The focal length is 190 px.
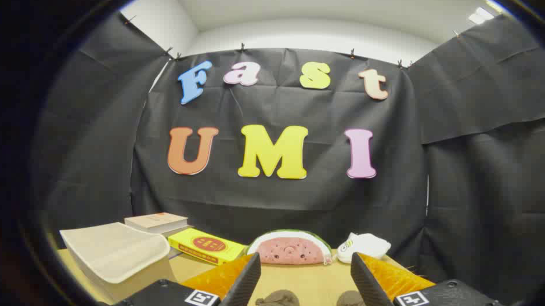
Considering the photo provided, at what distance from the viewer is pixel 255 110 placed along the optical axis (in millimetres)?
1051

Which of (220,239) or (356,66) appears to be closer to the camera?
(220,239)

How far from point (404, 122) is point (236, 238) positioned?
4.113 ft

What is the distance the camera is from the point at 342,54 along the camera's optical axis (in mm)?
1118

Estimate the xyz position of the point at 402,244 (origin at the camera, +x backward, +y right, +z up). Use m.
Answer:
(-0.746, 0.715, -0.595)

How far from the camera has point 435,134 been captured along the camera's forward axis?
776 millimetres

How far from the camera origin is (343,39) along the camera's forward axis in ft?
3.992

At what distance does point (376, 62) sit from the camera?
1075mm

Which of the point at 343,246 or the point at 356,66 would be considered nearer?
the point at 343,246

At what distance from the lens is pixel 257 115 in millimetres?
1042

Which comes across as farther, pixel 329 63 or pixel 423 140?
pixel 329 63

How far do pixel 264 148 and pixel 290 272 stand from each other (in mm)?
695

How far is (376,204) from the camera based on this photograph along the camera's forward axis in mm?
856

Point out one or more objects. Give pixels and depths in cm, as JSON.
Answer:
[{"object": "counter", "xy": [314, 284], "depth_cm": 39.2}]

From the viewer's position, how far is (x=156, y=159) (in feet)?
3.341

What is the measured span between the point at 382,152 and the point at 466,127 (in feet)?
1.753

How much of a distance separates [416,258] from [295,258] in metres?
0.854

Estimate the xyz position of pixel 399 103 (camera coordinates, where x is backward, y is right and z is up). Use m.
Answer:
(-0.968, 0.791, 0.400)
